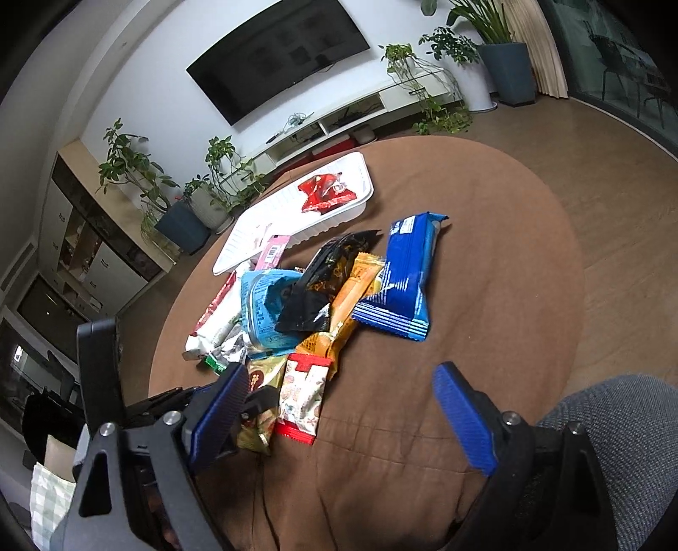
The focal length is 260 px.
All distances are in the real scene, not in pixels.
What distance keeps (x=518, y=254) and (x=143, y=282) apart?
3.724 m

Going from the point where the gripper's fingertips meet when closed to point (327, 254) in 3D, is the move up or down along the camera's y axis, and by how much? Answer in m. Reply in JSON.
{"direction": "up", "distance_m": 0.072}

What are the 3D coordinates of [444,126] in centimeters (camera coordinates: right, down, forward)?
(70.1, -113.8, 138.5)

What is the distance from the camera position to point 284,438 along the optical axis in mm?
183

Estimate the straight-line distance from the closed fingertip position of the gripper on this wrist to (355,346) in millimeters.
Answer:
78

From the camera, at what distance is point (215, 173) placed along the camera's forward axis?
6.181 ft

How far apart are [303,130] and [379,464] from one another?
215.4 centimetres

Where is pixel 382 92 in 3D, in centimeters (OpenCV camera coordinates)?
(28.4, -137.9, 136.5)

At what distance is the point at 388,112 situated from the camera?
1.489 meters

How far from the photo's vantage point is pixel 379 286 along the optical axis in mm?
203

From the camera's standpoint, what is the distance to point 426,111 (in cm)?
142.9

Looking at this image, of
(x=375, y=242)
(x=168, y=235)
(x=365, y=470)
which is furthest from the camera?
(x=168, y=235)

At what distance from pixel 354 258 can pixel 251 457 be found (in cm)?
20.6

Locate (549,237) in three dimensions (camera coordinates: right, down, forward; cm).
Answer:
(18.6, -5.1, 17.2)

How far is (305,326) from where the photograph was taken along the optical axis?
0.677 feet

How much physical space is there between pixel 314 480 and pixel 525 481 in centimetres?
15.5

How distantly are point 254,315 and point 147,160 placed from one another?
2.618 metres

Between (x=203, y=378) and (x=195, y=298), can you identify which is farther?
(x=195, y=298)

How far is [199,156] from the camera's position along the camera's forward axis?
1.909 m

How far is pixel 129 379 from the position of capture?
1681 mm

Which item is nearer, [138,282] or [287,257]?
[287,257]

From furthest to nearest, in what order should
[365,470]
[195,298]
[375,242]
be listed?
[195,298] > [375,242] > [365,470]

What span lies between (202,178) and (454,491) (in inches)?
100.15

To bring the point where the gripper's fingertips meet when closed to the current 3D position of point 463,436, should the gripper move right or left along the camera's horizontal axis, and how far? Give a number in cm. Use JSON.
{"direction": "right", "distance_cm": 4.3}

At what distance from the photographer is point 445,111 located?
1.376 metres

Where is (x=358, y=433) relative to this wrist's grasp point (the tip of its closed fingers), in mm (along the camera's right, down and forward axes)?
(11, 60, 33)

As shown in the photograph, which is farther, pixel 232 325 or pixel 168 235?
pixel 168 235
